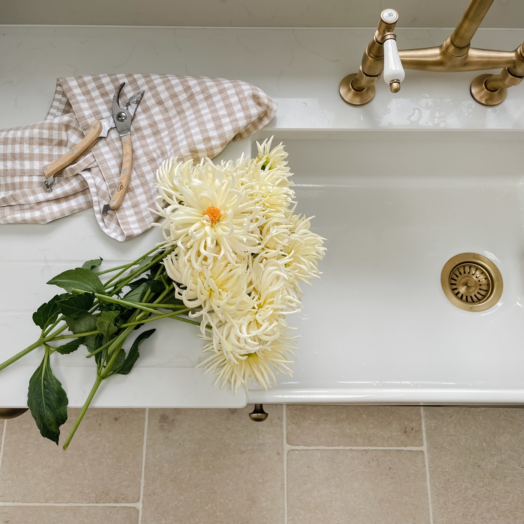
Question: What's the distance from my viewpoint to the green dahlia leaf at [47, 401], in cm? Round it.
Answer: 80 cm or so.

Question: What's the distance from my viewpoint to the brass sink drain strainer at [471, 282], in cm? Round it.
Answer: 113 cm or so.

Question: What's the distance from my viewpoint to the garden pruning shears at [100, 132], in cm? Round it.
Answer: 91 cm or so.

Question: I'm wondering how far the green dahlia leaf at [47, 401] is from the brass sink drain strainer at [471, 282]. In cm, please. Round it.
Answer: About 81 cm.

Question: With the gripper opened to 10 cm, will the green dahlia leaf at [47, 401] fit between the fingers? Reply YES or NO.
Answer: YES.

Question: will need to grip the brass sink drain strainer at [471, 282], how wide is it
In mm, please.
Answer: It measures about 112 mm.

